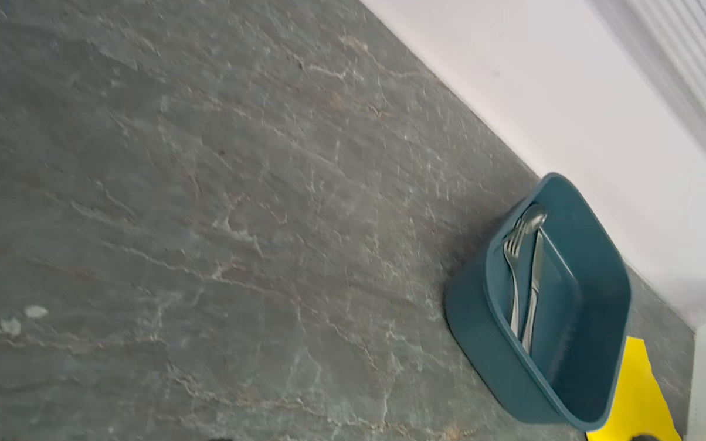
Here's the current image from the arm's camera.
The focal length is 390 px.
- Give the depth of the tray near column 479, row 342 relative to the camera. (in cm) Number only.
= 29.8
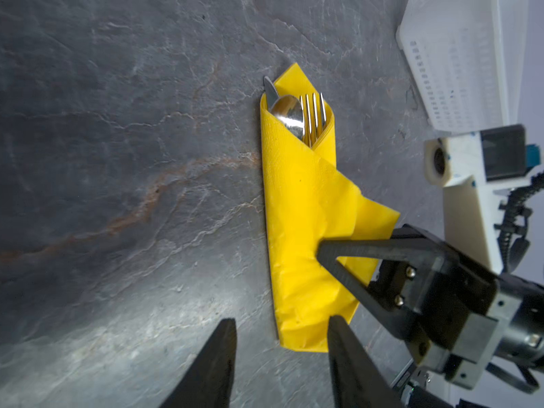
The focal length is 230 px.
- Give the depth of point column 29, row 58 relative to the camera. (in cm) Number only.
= 9.7
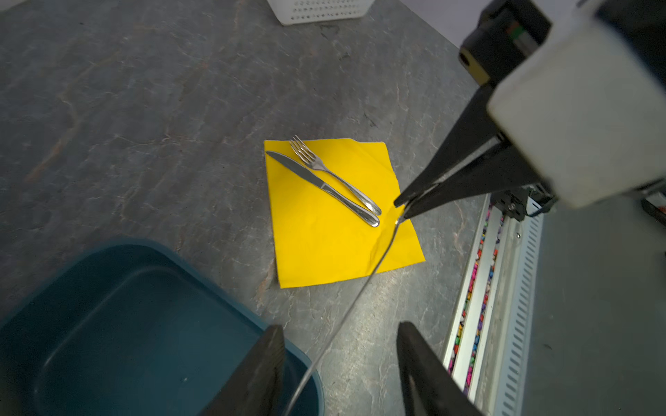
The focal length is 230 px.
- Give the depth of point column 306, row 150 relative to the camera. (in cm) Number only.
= 35.2
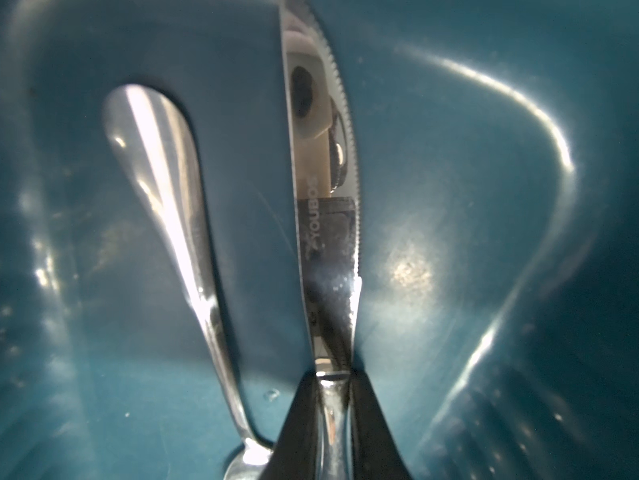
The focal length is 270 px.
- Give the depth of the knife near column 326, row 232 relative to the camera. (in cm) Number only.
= 6.9
